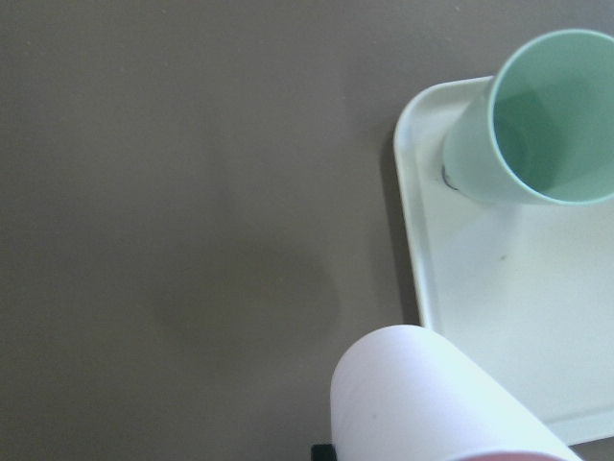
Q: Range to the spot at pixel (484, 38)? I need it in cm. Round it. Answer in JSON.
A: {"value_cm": 27}
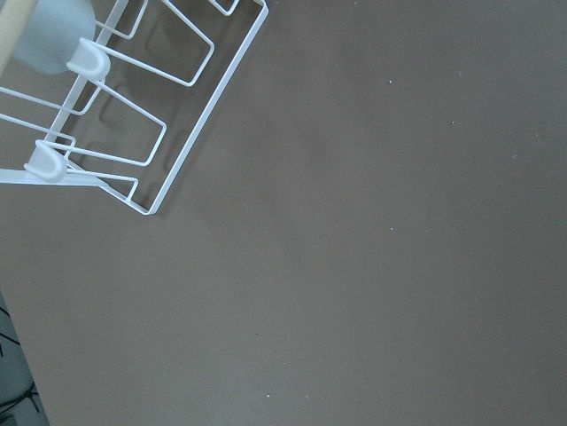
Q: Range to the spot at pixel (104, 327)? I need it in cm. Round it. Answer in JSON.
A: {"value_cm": 43}
